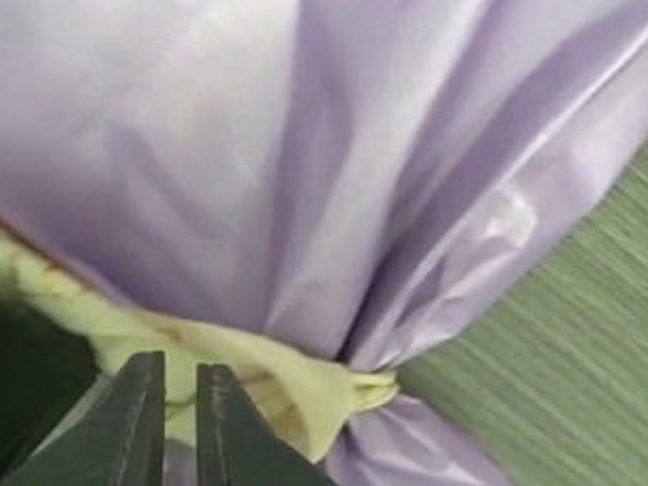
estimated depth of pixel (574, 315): 23.1 centimetres
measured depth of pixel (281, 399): 17.8 centimetres
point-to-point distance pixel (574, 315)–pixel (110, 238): 12.3 centimetres
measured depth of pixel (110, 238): 18.6 centimetres
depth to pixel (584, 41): 15.2 centimetres
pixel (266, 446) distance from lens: 10.2 centimetres
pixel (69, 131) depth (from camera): 18.0 centimetres
